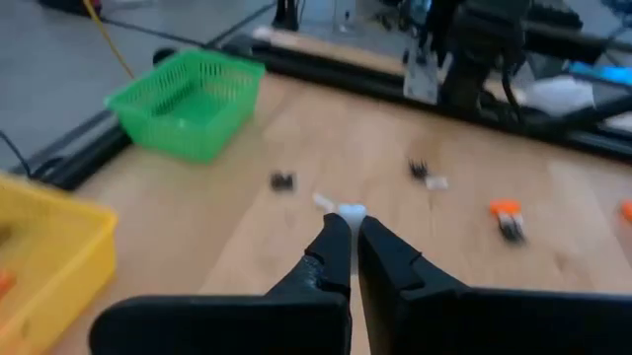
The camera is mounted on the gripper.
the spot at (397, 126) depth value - 43.5 centimeters
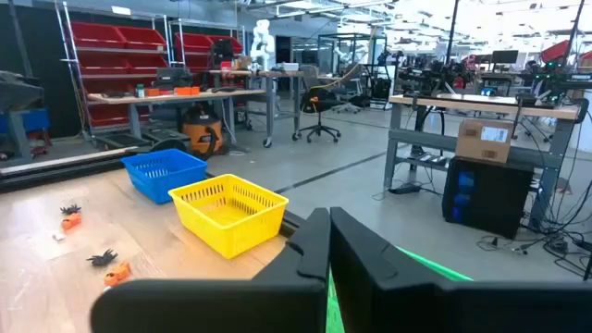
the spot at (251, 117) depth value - 413.4 centimeters
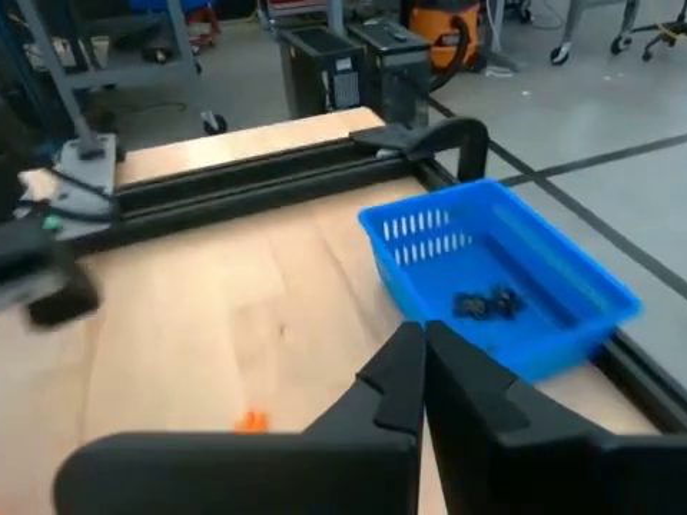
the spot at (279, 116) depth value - 260.3 centimeters
